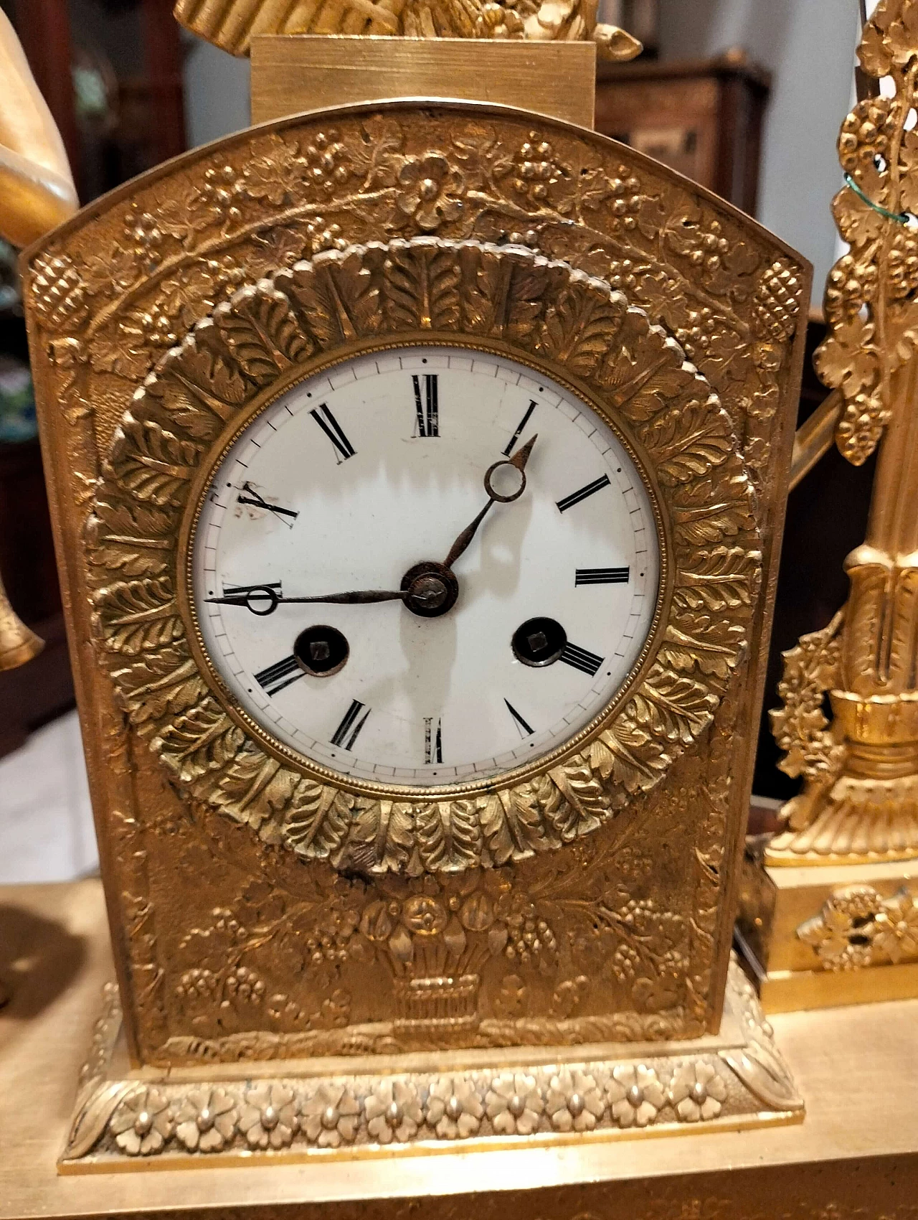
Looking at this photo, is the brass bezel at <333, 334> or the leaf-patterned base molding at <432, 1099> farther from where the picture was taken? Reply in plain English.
Given the brass bezel at <333, 334> and the leaf-patterned base molding at <432, 1099>, the farther one from the lens is the leaf-patterned base molding.

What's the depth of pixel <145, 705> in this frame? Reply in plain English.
The camera is separated from pixel <145, 705> by 21 cm.

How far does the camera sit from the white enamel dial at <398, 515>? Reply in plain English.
Measured from the camera, the white enamel dial at <398, 515> is 21 cm away.

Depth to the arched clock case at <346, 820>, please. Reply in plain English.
Looking through the camera, the arched clock case at <346, 820> is about 22 cm away.

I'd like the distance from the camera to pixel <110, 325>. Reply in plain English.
Pixel <110, 325> sits 20 cm from the camera.

